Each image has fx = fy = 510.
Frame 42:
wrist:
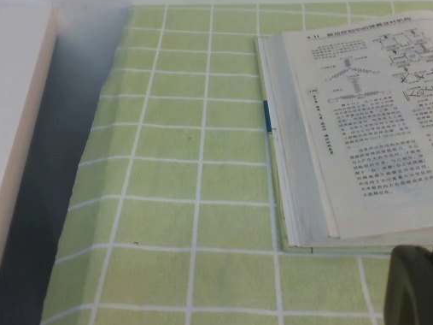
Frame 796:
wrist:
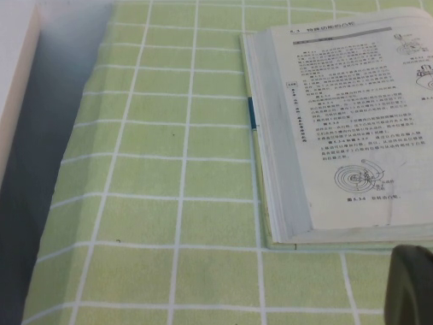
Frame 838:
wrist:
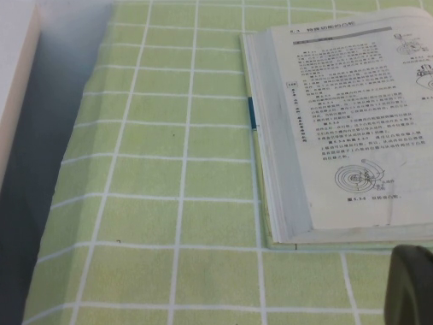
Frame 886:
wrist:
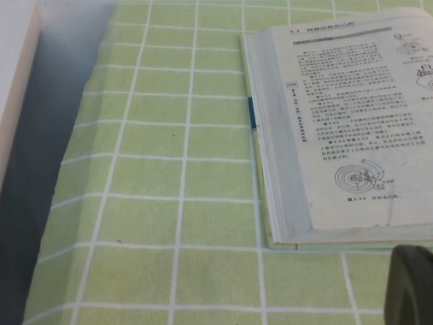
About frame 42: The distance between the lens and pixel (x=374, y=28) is 49.5 cm.
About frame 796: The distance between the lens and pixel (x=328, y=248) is 31.9 cm.
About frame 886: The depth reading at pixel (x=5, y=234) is 80.0 cm.
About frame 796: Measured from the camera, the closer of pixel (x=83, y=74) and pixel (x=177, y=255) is pixel (x=177, y=255).
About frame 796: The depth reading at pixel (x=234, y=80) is 46.6 cm.
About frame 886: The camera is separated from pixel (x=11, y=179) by 75.0 cm.
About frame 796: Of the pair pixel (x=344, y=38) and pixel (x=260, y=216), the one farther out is pixel (x=344, y=38).
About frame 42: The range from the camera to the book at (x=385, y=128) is 38.3 cm.
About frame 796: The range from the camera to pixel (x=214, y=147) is 39.3 cm.
